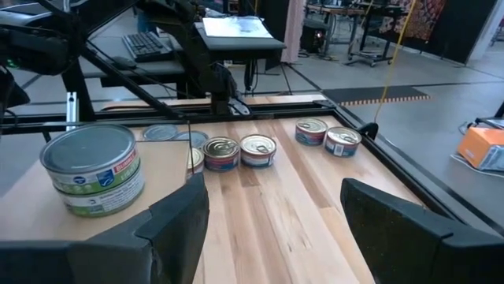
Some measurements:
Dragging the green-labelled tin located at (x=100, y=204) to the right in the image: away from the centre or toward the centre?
toward the centre
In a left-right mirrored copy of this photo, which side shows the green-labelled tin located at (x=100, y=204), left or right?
right
